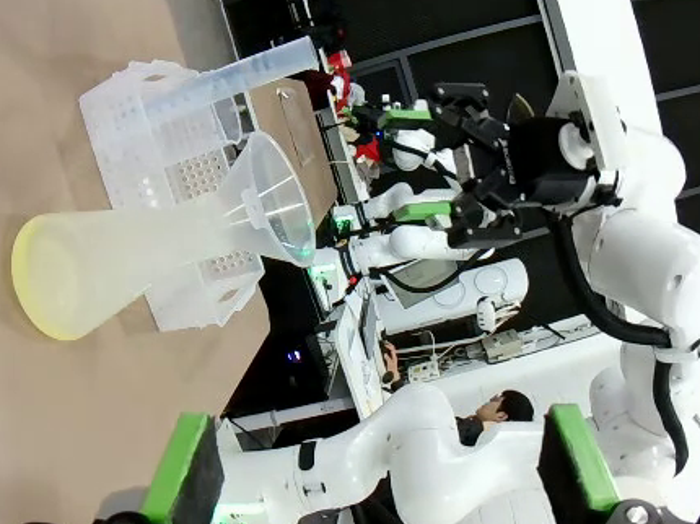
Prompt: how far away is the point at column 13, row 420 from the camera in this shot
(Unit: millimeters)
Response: 359 mm

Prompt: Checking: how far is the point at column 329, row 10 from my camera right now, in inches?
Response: 151.4 in

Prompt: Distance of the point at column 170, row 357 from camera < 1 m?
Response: yes

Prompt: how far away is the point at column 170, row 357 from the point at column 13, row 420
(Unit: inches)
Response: 10.4 in

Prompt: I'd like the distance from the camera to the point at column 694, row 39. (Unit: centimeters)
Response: 410.2 cm

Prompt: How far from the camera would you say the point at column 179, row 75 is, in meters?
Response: 0.678 m

